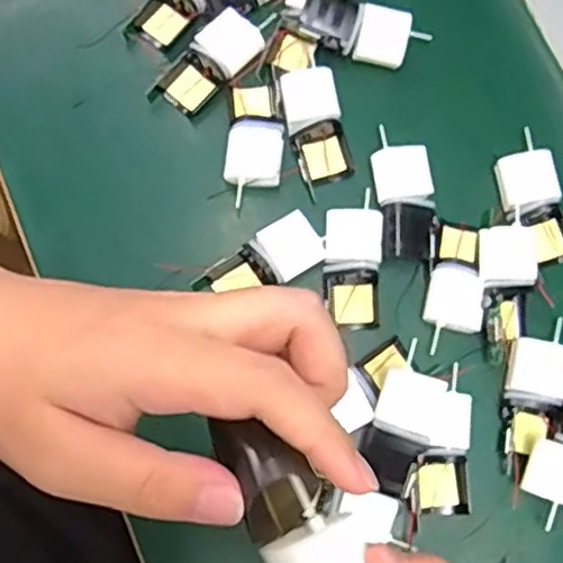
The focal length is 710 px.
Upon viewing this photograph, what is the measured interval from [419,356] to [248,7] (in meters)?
0.277

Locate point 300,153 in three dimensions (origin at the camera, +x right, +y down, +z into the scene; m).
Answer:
(0.013, -0.088, 0.492)

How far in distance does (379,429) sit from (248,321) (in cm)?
22.3

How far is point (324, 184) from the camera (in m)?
0.492

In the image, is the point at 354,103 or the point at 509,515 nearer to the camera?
the point at 509,515

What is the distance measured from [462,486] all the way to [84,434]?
0.292 meters

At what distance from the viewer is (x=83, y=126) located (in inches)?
19.39

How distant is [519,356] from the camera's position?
1.478 feet

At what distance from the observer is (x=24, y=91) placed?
50.8cm

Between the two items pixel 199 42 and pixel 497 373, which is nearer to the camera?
pixel 497 373

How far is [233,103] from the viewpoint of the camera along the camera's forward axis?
0.508 meters

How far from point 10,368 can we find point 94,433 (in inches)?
1.42

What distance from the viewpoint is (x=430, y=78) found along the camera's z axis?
507mm

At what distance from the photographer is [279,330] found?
23.6 centimetres

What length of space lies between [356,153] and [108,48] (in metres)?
0.189

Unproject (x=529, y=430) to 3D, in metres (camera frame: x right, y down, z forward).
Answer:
(0.158, 0.095, 0.450)

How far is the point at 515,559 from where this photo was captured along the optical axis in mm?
437

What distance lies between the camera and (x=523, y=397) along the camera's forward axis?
0.445 meters

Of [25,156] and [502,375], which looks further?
[25,156]

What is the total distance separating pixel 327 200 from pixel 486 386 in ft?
0.528

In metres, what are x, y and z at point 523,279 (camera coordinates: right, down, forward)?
(0.153, -0.001, 0.452)
